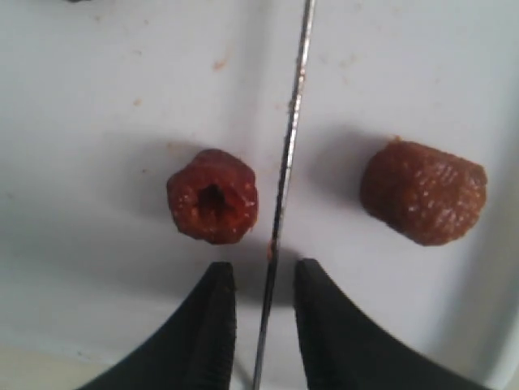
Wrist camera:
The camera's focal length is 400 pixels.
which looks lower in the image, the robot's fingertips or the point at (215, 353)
The point at (215, 353).
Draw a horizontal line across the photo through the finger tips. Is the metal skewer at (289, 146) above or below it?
Above.
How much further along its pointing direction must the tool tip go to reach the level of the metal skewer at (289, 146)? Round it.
Approximately 0.01 m.
